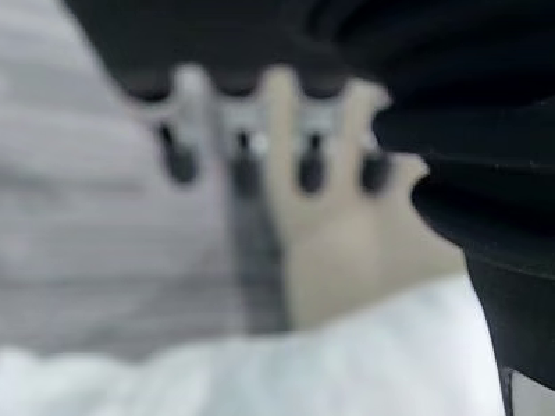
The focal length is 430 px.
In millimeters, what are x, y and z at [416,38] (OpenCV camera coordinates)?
(21, -25, 68)

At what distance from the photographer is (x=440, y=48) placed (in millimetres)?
66

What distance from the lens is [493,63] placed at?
0.06m

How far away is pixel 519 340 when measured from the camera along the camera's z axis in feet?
0.24

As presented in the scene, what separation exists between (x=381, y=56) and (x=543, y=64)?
0.03m

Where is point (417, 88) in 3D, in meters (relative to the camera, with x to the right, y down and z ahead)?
(0.022, -0.019, 0.071)

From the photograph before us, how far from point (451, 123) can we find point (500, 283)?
31mm

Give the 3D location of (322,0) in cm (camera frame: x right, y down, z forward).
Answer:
(0.7, -3.2, 7.3)

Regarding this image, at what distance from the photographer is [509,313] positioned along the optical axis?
7.5 cm

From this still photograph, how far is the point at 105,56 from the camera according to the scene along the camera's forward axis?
101 mm

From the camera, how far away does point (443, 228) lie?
0.07 metres

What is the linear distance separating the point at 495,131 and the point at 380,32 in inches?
0.96

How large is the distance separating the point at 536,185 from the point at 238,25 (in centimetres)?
6.9

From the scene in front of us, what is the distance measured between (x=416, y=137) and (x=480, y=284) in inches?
1.24

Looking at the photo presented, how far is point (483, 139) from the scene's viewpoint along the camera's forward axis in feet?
0.20

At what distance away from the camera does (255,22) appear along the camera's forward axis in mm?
99

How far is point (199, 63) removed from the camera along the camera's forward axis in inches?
4.11
